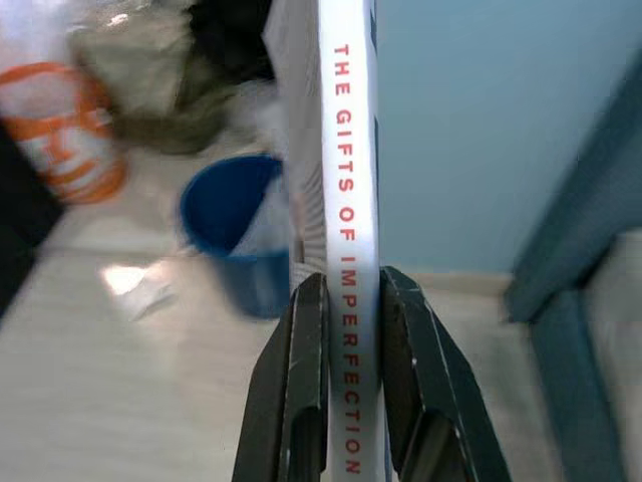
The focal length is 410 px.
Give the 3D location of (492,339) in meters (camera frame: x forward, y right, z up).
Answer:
(0.892, 0.358, -0.209)

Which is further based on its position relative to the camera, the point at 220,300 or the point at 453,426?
the point at 220,300

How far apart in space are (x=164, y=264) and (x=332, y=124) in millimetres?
1000

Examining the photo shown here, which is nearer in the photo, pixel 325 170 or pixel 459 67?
pixel 325 170

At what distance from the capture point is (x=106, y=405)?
820 millimetres

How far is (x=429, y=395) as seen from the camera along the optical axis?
0.066 metres

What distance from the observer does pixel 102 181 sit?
1108 millimetres

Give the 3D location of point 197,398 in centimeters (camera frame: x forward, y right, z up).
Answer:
(81.6, -25.4, -30.6)

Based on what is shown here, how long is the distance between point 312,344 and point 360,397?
0.088ft

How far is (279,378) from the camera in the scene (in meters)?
0.071

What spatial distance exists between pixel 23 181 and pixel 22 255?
173mm

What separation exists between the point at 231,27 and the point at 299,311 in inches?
34.14

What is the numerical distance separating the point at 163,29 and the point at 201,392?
87.1 cm

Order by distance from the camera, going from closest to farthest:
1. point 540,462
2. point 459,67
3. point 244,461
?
point 244,461, point 459,67, point 540,462

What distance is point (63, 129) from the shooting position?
946 millimetres

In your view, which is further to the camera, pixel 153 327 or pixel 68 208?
pixel 68 208

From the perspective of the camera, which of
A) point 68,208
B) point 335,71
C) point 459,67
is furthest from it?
point 68,208

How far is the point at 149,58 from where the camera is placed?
0.976 m

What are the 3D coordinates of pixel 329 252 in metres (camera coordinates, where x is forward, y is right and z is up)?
(0.089, 0.001, -0.002)

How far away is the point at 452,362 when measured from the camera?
72 mm

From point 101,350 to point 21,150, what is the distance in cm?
50.0

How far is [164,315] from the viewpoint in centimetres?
91.5

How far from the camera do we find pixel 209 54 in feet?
2.799
